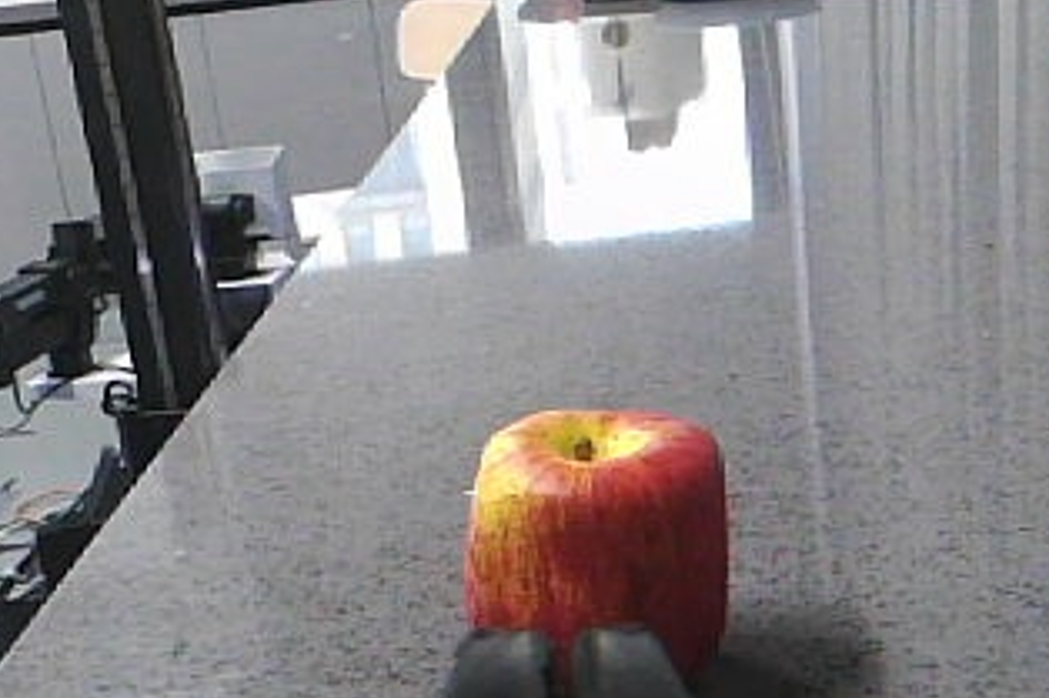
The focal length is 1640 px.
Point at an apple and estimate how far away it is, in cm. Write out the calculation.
Position in the image: (599, 515)
Endpoints: (469, 547), (726, 547)
Apparent span = 726 − 469 = 257 px
True span ≈ 6.0 cm
Depth = focal length × true span ÷ apparent span = 1640 × 6.0 ÷ 257 = 38.3 cm
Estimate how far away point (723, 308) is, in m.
0.74
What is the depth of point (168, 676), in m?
0.45
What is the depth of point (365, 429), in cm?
63.6
